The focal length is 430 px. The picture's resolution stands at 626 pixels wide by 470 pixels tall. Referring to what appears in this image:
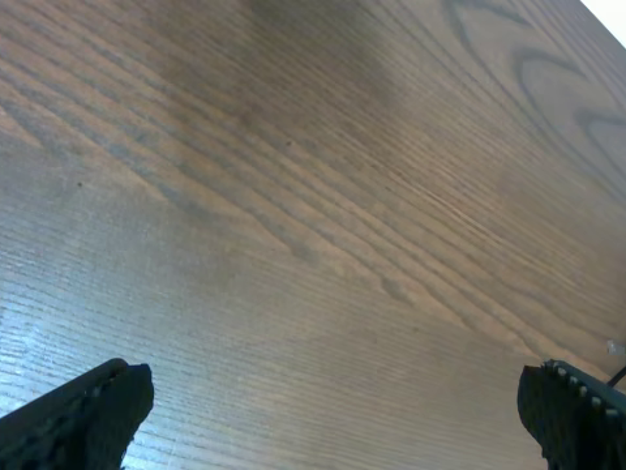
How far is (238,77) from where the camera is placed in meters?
0.28

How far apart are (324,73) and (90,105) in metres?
0.15

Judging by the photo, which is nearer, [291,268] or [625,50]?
[291,268]

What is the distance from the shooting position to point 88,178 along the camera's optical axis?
0.25m

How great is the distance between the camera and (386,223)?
13.07 inches

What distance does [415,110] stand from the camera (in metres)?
0.34

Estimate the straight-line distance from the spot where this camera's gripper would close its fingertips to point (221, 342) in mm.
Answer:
207

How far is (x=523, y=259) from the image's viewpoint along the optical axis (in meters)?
0.39

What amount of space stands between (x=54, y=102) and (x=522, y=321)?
41.1cm

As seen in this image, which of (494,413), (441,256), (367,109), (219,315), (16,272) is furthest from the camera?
(494,413)

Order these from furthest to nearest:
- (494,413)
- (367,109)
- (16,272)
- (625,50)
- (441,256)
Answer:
(625,50), (494,413), (441,256), (367,109), (16,272)

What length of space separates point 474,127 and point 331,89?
0.452 ft

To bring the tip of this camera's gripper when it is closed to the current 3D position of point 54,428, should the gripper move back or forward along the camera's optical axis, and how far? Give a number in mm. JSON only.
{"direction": "back", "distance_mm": 22}

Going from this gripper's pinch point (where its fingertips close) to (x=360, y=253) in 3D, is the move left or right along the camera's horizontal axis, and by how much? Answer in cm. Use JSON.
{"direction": "right", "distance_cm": 3.2}

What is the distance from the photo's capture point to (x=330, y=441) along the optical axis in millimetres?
322

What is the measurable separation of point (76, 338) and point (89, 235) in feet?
0.20

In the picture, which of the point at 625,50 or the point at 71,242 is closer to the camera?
the point at 71,242

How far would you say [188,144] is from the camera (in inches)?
10.76

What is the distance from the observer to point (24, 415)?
0.230ft

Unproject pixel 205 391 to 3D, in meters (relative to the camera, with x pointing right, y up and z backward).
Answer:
(-0.071, -0.103, -0.285)

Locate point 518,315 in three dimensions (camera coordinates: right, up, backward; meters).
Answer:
(0.197, -0.077, -0.393)

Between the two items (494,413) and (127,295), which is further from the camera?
(494,413)

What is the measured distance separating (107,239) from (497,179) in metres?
0.32

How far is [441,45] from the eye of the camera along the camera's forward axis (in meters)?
0.34

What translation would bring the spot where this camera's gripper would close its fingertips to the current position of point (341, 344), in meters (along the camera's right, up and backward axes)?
(0.017, -0.049, -0.227)

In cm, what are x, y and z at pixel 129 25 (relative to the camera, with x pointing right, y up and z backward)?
(-10.9, 12.5, -25.7)

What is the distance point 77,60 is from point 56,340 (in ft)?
0.53
